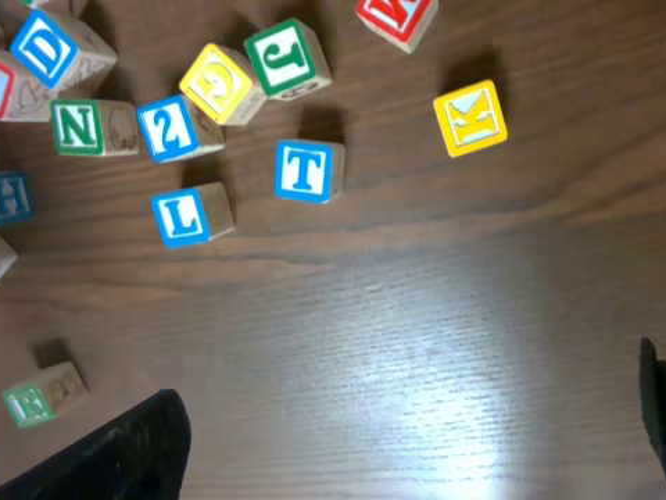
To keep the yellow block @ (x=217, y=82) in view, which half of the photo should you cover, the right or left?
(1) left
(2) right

2

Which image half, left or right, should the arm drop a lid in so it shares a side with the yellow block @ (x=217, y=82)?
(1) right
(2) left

2

